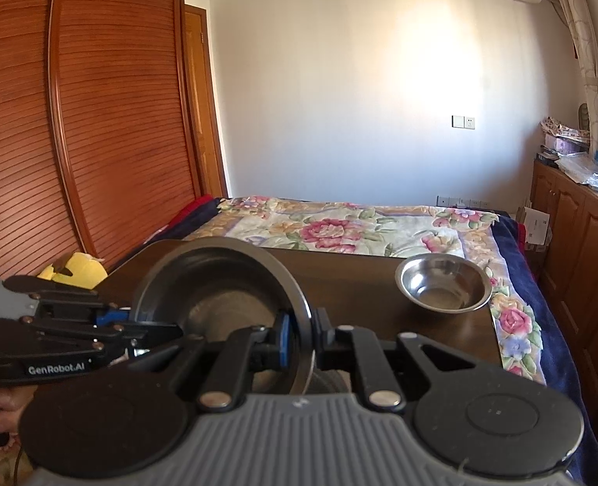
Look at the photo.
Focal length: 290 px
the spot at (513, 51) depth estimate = 1.189m
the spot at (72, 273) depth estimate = 0.670m
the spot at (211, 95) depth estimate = 2.092m
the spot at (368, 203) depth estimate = 2.117m
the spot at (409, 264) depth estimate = 0.375m
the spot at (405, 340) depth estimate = 0.086m
